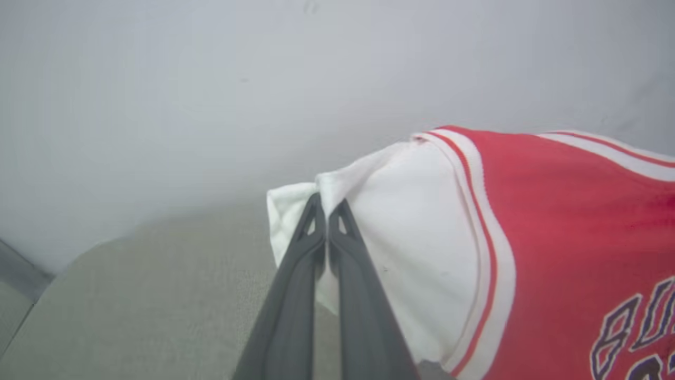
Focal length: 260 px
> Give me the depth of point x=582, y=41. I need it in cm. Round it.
about 41 centimetres
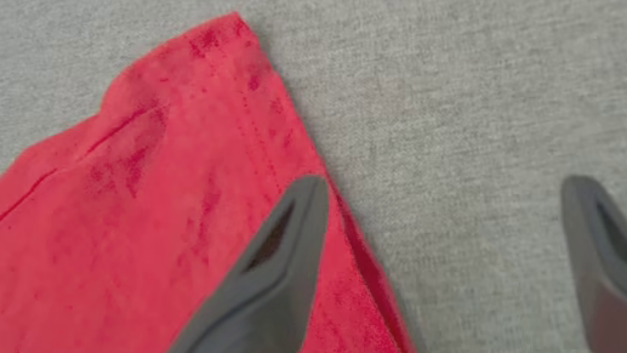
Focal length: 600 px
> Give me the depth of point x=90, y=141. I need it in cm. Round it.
about 20 centimetres
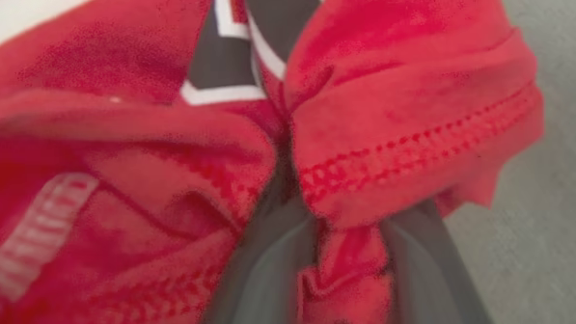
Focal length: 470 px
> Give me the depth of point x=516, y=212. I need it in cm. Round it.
about 19 centimetres
